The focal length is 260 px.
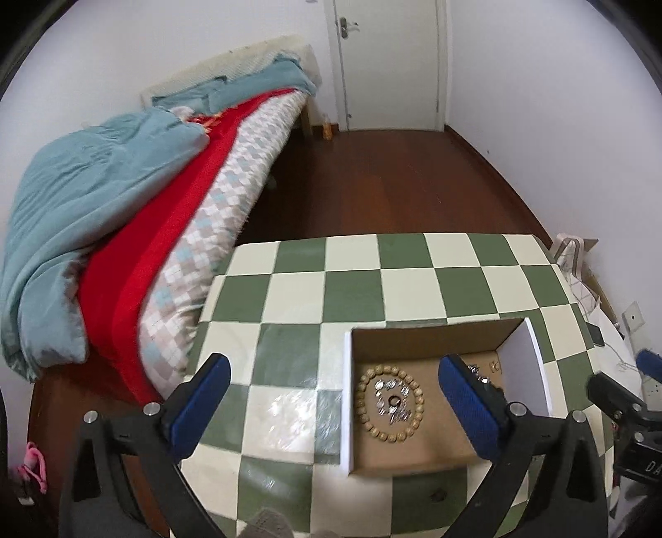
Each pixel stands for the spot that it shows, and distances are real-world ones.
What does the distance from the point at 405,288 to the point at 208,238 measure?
0.355 metres

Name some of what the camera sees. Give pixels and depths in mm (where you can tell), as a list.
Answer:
- dark wooden floor [372, 181]: 1326 mm
- box [346, 397]: 175 mm
- closed white door [388, 62]
- bead bracelet [390, 403]
- bed [174, 199]: 462 mm

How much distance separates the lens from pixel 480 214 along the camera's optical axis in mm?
1088

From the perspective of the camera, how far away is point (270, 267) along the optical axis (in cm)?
36.4

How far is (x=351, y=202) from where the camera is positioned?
3.963 ft

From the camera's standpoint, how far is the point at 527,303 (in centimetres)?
27.8

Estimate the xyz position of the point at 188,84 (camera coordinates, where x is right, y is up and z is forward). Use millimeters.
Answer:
(-1214, 1639, 1377)

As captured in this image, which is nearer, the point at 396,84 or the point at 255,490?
the point at 255,490

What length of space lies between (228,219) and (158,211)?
165 mm

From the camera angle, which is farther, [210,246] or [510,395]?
[210,246]

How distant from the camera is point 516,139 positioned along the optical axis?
938 millimetres

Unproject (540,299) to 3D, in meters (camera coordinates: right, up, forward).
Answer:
(0.302, -0.027, 0.277)

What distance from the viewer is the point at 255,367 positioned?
26.9 centimetres

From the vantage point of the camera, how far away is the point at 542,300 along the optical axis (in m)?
0.276

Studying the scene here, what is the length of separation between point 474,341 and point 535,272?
206 millimetres

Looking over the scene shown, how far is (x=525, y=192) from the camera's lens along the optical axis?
983 mm

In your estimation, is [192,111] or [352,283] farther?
[192,111]

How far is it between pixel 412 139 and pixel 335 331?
1.967 meters
